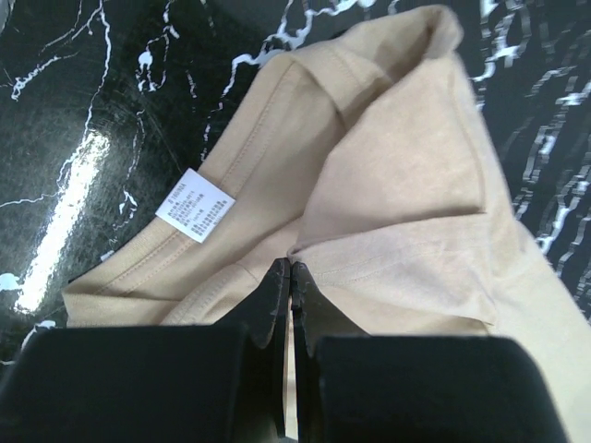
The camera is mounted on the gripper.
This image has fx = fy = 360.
1. Please work out how wide the white care label at (196, 205) is. Measure in centimeters. Round it. Say it as you would aloud.
Three centimetres
2. How far is the cloth at (354, 157) away from the white care label at (196, 205) (centimeters)? Round it. Say it as you would aloud.
Nine centimetres
3. what is distance of the cloth at (354, 157) to the camera
Measure in centimeters. Round it. Say it as you would aloud.
Twenty-one centimetres
